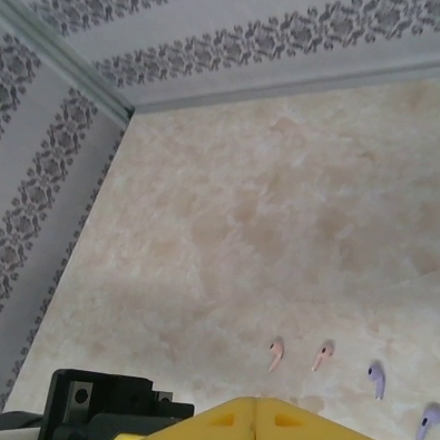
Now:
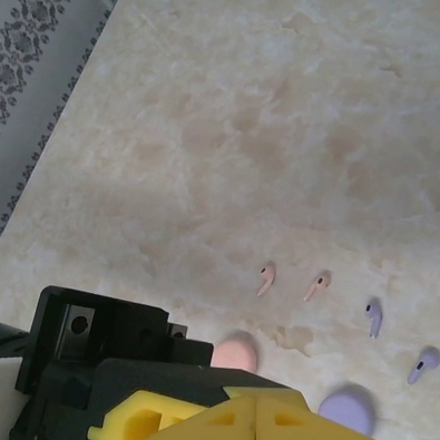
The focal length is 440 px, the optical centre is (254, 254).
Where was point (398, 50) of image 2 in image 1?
[369, 139]
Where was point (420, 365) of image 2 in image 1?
[425, 422]
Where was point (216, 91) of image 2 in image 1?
[218, 190]
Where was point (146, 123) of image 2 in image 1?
[159, 223]
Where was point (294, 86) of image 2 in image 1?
[284, 178]
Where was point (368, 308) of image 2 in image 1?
[370, 371]
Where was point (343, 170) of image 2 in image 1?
[335, 248]
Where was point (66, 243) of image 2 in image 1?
[93, 338]
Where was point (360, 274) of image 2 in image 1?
[360, 340]
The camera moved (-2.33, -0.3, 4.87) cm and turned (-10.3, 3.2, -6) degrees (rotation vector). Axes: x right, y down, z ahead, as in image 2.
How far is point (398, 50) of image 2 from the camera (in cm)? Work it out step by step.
In image 1: (369, 139)
Lens distortion: small
Corrected for the turn = (369, 139) rotated by (10.3, -3.2, 6) degrees = (366, 64)
Parallax in x = 366 - 398 = -32 px
Pixels from centre = 366 - 254 = 112 px
Depth = (focal length · move right - pixels from centre · move ahead) / parallax = (440 · (-2.33) - 112 · 4.87) / (-32) = (-1025.2 - 545.44) / (-32) = -1570.64 / (-32) = 49.1 cm
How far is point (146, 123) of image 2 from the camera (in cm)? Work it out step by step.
In image 1: (159, 223)
Lens distortion: small
Corrected for the turn = (159, 223) rotated by (10.3, -3.2, 6) degrees = (138, 129)
Parallax in x = 138 - 146 = -8 px, too small to triangulate
Depth by eye ≈ 61.9 cm
